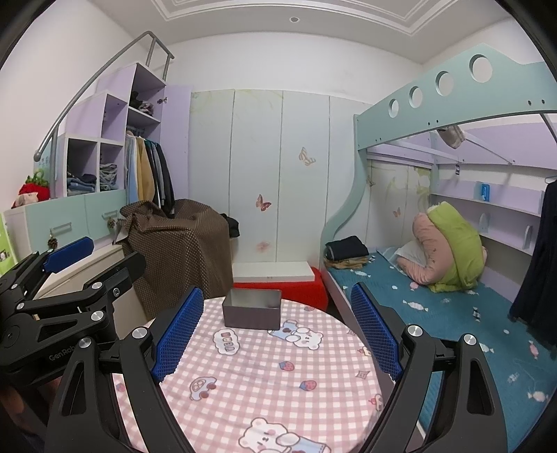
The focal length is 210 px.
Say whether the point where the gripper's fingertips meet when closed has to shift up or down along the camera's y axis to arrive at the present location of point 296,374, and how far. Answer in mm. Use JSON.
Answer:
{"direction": "down", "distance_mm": 248}

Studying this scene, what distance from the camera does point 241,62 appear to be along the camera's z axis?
1.48m

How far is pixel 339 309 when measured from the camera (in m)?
1.30

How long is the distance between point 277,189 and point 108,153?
1.31 metres

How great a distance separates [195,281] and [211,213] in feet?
1.60

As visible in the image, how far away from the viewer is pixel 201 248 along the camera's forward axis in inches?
40.31

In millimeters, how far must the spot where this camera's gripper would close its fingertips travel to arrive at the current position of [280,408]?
306

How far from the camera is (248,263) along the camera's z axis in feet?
5.99

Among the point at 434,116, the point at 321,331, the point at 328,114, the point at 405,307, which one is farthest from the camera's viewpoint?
the point at 328,114

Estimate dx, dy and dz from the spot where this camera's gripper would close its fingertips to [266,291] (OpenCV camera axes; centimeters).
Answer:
(-2.4, 12.7, 45.3)

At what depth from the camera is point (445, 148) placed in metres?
1.48

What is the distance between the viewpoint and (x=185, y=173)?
5.301 ft

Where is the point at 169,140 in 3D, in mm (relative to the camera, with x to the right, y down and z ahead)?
(-864, -755, 1512)

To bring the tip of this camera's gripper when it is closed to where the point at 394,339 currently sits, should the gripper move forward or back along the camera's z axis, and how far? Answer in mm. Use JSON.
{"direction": "back", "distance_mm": 56}

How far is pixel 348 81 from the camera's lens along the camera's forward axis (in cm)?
155.2

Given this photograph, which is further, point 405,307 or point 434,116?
point 405,307

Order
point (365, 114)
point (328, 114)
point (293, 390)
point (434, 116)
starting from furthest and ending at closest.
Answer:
1. point (328, 114)
2. point (365, 114)
3. point (434, 116)
4. point (293, 390)

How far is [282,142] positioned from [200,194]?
2.622ft

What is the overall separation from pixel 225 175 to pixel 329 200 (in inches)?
35.09

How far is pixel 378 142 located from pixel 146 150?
161.0 centimetres

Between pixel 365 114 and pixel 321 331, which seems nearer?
pixel 321 331

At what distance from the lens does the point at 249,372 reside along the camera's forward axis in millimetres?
366

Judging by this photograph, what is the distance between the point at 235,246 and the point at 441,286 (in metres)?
1.65

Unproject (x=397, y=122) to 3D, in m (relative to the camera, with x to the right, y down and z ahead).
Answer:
(0.719, -0.640, 0.988)

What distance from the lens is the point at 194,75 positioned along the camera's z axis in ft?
4.84

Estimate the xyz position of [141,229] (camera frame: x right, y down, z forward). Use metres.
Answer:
(-0.715, -0.011, 1.002)

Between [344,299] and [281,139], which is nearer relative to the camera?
[344,299]
